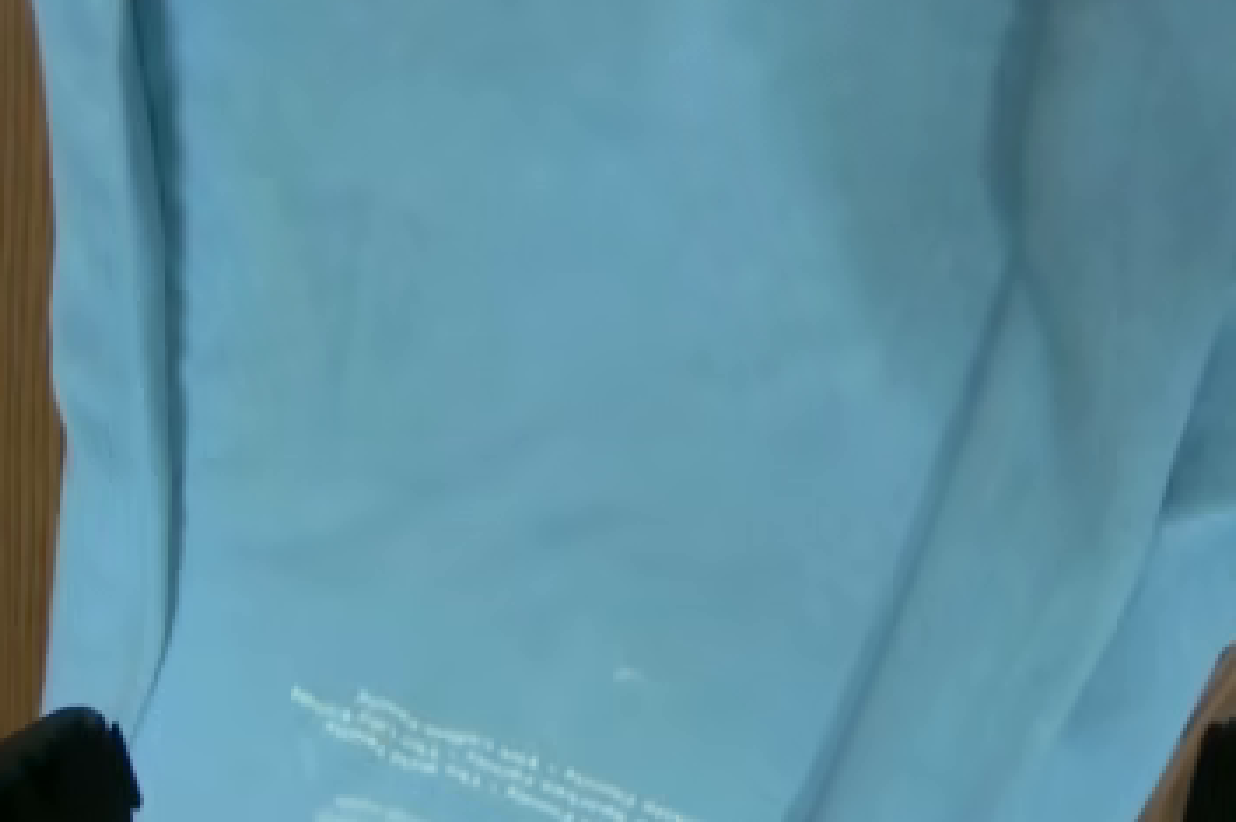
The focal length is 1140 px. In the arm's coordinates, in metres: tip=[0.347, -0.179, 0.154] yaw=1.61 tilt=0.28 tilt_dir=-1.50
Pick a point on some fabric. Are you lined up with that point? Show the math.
Fabric: pixel (796, 306)
Spot straight below the gripper: (876, 206)
Offset right in the picture ≈ -0.016 m
Offset up in the picture ≈ -0.024 m
Picture right, in the arm's axes = (cos(yaw), sin(yaw)) = (cos(1.61), sin(1.61)) = (-0.039, 0.999)
Picture up, in the arm's axes = (-sin(yaw), cos(yaw)) = (-0.999, -0.039)
Move = offset right * picture right + offset up * picture up = -0.016 * (-0.039, 0.999) + (-0.024) * (-0.999, -0.039) = (0.025, -0.015) m
Goal = tip + move = (0.347, -0.179) + (0.025, -0.015) = (0.372, -0.194) m
Distance to move = sqrt(0.025^2 + (-0.015)^2) = 0.029 m
Lined up (within 0.02 m)? 0.029 >= 0.02, so no
